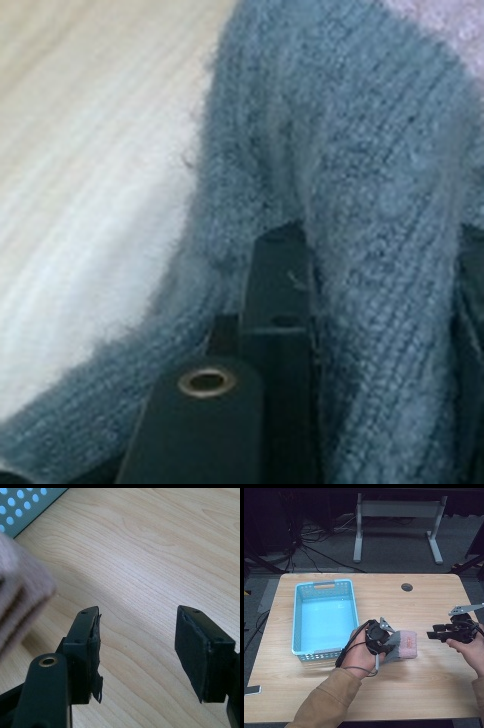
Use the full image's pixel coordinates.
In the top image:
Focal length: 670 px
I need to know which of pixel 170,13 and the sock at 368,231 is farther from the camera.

It would be pixel 170,13.

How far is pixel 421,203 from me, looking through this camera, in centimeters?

7.7 centimeters from the camera.

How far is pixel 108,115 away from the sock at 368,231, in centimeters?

Approximately 17.0 centimeters.

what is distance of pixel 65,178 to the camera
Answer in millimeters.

Looks like 221 millimeters.

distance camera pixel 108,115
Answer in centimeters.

Somewhere near 23.1 centimeters.

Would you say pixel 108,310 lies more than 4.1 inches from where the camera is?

Yes.

